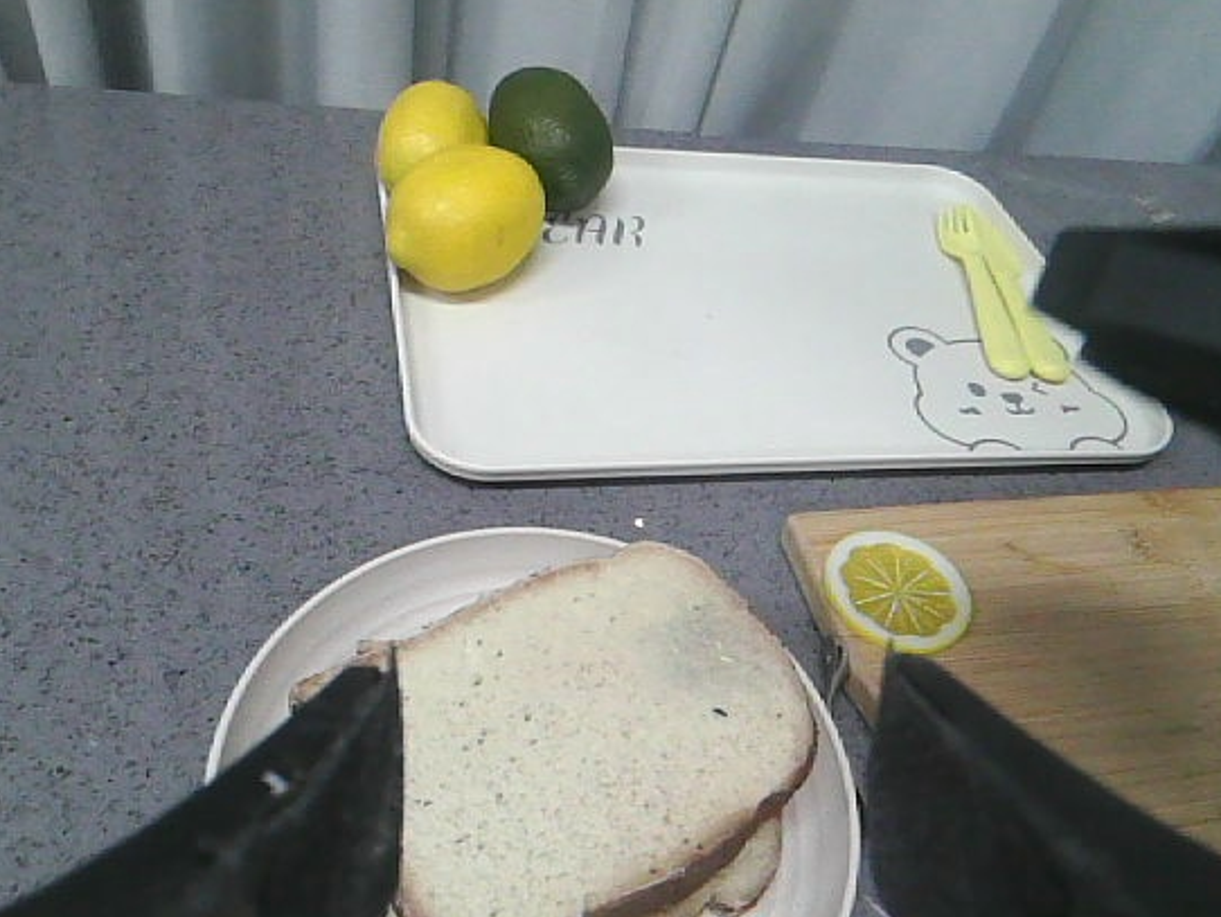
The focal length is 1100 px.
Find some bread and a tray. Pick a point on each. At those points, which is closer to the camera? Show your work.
Bread: pixel (609, 726), depth ≈ 32.6 cm
Tray: pixel (749, 314), depth ≈ 57.0 cm
Comparison: 32.6 < 57.0
Closer to the camera: bread
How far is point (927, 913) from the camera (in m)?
0.098
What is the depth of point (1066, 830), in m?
0.080
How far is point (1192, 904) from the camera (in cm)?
7.1
